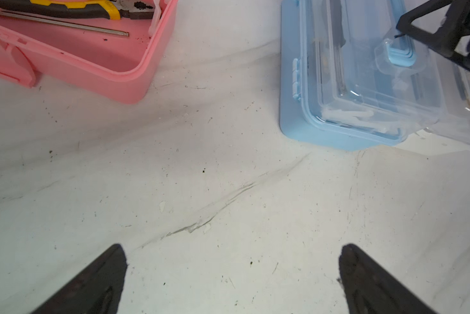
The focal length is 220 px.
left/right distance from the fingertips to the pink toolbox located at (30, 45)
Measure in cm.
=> 17.5 centimeters left
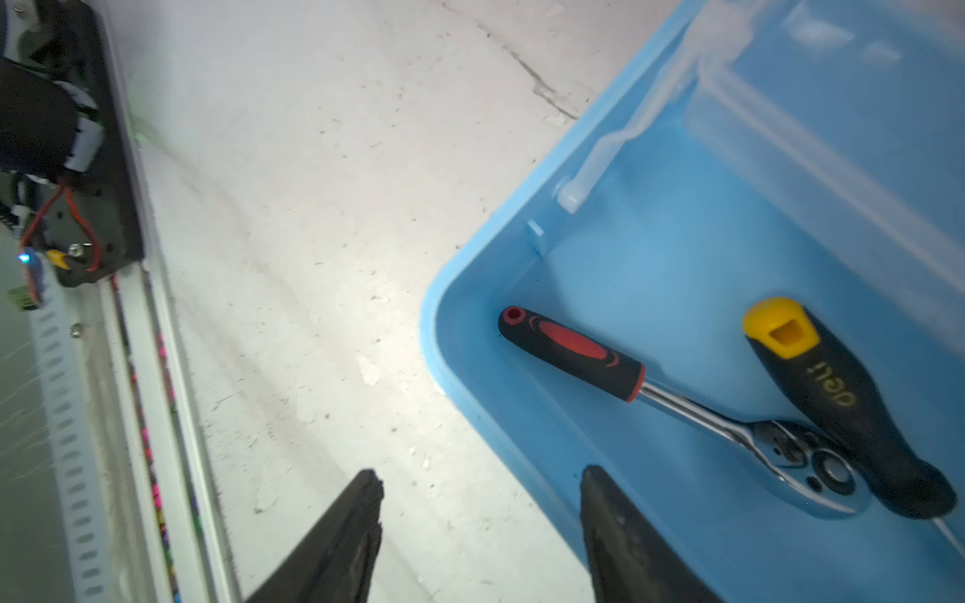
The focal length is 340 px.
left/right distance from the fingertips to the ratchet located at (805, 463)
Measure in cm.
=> 13.6 centimeters right
